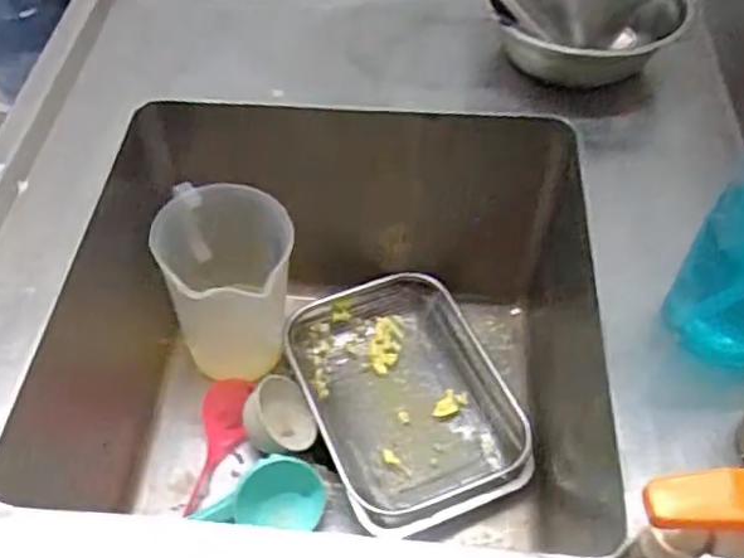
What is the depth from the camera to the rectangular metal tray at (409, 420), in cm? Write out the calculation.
Opposite edges: (363, 284), (462, 514)
True span parallel to the image plane ≈ 29.6 cm
Apparent span = sqrt((462 - 363)^2 + (514 - 284)^2) = 250 px
Focal length ≈ 750 px
Distance from the camera = focal length * true span / apparent span = 750 * 29.6 / 250 = 88.8 cm
